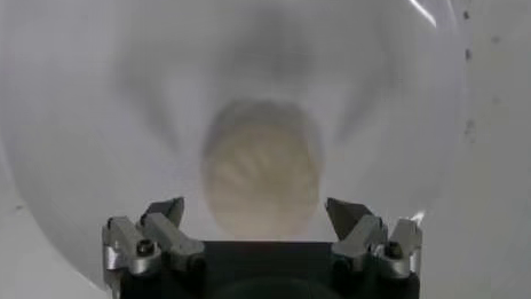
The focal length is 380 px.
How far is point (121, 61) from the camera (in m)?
0.26
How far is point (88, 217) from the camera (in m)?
0.26
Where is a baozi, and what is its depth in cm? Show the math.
Pixel: (261, 172)
Opposite edges: (205, 180), (317, 180)
Apparent size = 317 - 205 = 112 px
True size ≈ 8.1 cm
Depth = focal length × true size / apparent size = 380 × 8.1 / 112 = 27.5 cm
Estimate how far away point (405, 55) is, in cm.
27.8
